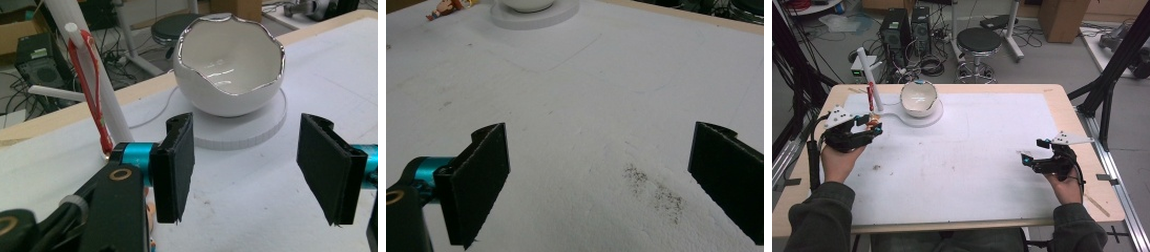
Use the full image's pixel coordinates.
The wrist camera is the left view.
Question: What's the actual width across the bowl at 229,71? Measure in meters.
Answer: 0.127

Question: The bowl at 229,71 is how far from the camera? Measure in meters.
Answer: 0.337

